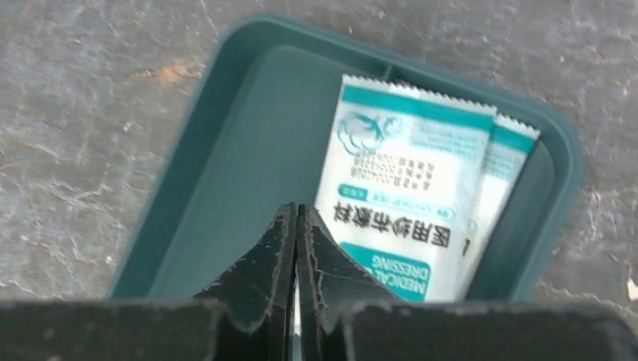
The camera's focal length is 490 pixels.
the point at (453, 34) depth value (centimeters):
21.3
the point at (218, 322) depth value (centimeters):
3.5
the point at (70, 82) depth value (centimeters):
27.9
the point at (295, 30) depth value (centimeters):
20.8
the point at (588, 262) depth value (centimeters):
18.9
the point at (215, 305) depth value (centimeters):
3.5
